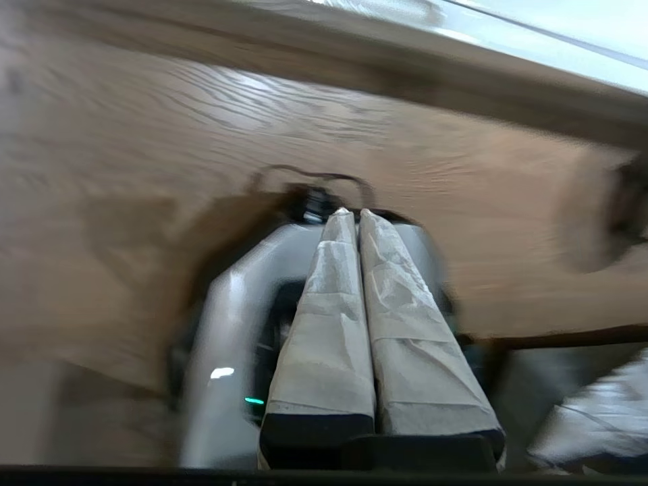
Could you figure out which of the surface at (179, 102) and the surface at (405, 196) is farther away?
A. the surface at (179, 102)
B. the surface at (405, 196)
B
Let me know the depth of the surface at (497, 347).
A. 28.2 centimeters
B. 292.4 centimeters
C. 61.5 centimeters
D. 134.1 centimeters
D
From where this photo was taken, how far away is the surface at (352, 105)?
A. 91.3 centimeters
B. 189.9 centimeters
C. 43.9 centimeters
A
